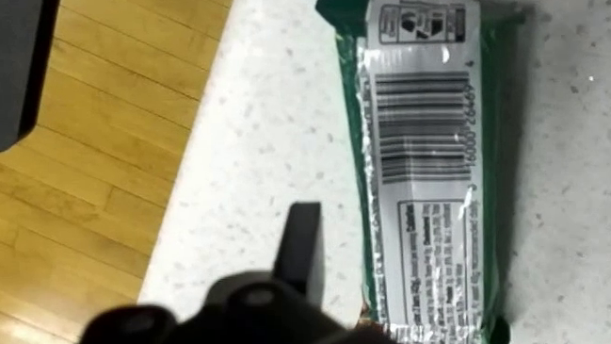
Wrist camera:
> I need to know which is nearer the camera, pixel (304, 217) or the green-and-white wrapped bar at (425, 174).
pixel (304, 217)
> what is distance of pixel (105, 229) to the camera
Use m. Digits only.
1.32
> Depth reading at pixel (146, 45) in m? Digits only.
1.15
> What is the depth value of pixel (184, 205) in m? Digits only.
0.24
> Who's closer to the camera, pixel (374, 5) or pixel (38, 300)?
pixel (374, 5)
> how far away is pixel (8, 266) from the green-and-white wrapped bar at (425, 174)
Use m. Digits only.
1.36
